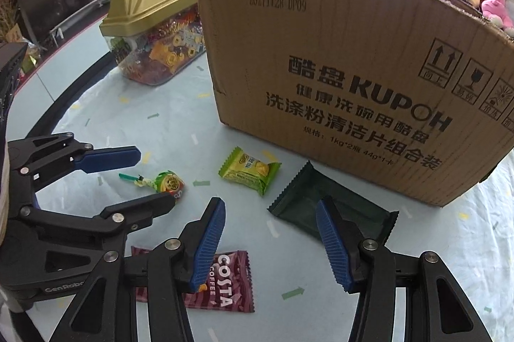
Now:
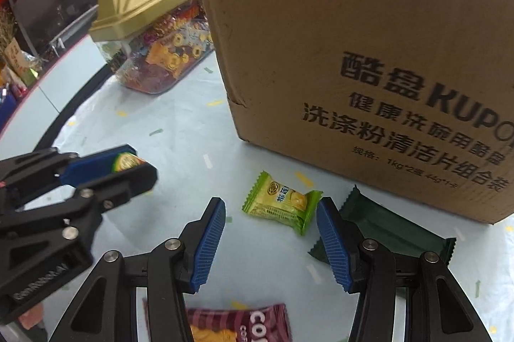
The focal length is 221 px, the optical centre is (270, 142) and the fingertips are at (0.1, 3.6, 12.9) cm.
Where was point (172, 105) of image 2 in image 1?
[167, 95]
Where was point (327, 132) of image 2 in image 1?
[284, 115]
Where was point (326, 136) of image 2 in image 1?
[284, 118]
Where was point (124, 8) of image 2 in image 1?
[134, 11]
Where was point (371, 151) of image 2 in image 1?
[317, 130]
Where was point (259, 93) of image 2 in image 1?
[235, 85]
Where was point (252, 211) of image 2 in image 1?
[226, 175]
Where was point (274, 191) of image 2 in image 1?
[244, 161]
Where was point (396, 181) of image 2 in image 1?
[342, 159]
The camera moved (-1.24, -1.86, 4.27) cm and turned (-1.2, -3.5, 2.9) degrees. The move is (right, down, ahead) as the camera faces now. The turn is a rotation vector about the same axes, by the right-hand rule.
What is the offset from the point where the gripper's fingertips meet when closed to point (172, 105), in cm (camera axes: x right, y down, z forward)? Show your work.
In image 1: (167, 95)
Lens distortion: too large to triangulate
Depth ≈ 21.1 cm
Right of the camera ≈ -10.3 cm
Down from the camera ≈ -3.9 cm
Offset = (right, down, depth) - fingertips = (-10.3, -3.9, 21.1) - (0.1, 3.6, 12.9) = (-10.4, -7.5, 8.2) cm
If I closed now, would that point be between the fingertips? no
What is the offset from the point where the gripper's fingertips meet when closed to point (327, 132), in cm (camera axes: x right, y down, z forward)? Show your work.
In image 1: (284, 115)
Lens distortion: small
Corrected for the turn = (284, 115) rotated by (1.2, 3.5, -2.9) degrees = (296, 109)
Shift in x = 296 - 327 = -31 px
Pixels from centre = 296 - 270 = 26 px
Depth = (focal length × move right - pixels from centre × move ahead) / shift = (221 × (-1.24) - 26 × 4.27) / (-31) = (-274.04 - 111.02) / (-31) = -385.06 / (-31) = 12.4 cm
Right of the camera = (x - centre x) × depth / focal length = (327 - 270) × 12.4 / 221 = 3.2 cm
Down from the camera = (y - centre y) × depth / focal length = (132 - 142) × 12.4 / 221 = -0.6 cm
Offset = (right, down, depth) - fingertips = (3.2, -0.6, 12.4) - (0.1, 3.6, 12.9) = (3.1, -4.2, -0.5) cm
If I closed now, would that point be between the fingertips? no
